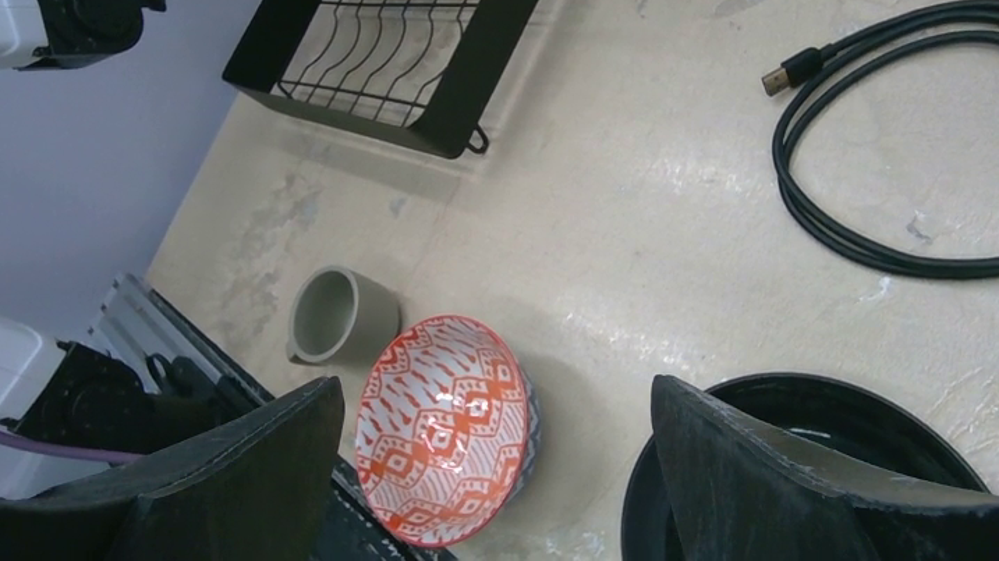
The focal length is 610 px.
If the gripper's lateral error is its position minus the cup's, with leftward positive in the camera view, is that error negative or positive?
negative
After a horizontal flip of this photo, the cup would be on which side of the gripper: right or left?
right
